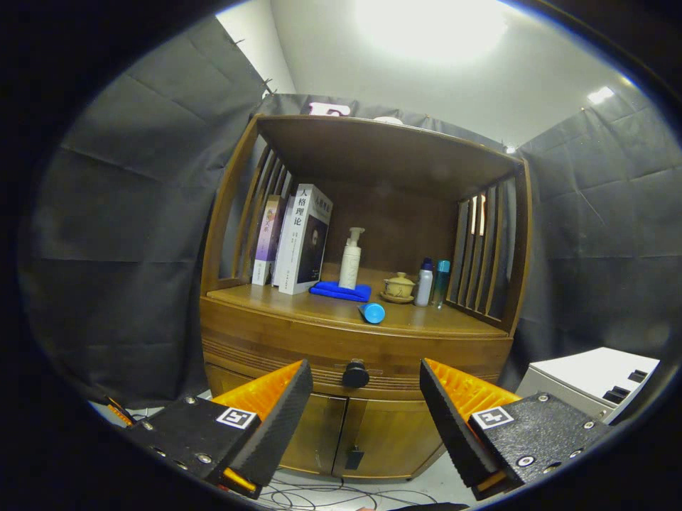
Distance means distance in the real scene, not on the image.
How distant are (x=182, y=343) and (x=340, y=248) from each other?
2.849ft

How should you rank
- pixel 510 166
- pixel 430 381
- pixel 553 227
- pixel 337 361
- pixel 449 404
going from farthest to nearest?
pixel 553 227, pixel 510 166, pixel 337 361, pixel 430 381, pixel 449 404

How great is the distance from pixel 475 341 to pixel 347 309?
24.1 centimetres

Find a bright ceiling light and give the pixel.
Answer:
[430, 25]

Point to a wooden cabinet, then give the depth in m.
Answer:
[359, 341], 0.313 m

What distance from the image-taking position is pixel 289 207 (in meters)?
0.531

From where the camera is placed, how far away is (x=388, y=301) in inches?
22.20

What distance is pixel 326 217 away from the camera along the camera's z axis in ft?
2.024

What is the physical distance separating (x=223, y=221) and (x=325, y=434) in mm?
472

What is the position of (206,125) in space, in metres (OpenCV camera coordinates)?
(-0.728, -0.781, 0.867)

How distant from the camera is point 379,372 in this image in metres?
0.307

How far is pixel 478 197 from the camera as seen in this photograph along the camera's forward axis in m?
0.529

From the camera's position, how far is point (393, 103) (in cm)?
143.2

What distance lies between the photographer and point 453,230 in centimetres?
67.9

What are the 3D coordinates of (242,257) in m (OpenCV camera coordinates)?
(-0.216, 0.004, 0.479)

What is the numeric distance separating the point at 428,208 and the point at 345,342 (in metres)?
0.561

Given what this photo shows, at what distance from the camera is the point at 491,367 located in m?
0.294

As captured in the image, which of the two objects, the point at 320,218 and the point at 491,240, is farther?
the point at 320,218

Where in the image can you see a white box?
[590, 380]

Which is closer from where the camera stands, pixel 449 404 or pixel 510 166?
pixel 449 404
